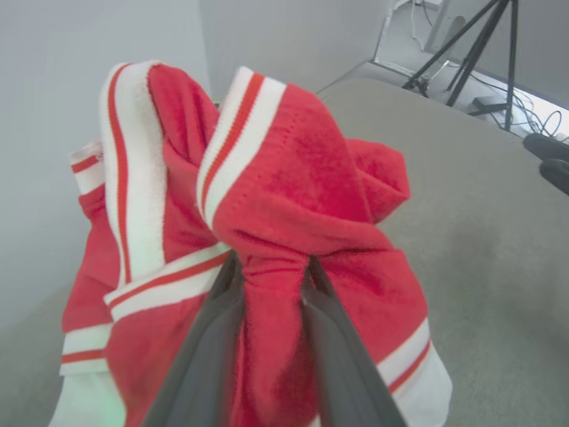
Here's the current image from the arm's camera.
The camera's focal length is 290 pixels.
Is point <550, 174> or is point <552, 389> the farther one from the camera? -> Point <552, 389>.
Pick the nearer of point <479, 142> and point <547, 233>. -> Point <547, 233>.
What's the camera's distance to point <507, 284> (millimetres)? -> Roughly 309 mm.
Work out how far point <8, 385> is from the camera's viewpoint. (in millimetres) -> Roughly 221 mm.
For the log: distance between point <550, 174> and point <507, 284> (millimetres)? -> Roughly 164 mm.
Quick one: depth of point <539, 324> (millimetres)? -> Roughly 288 mm.
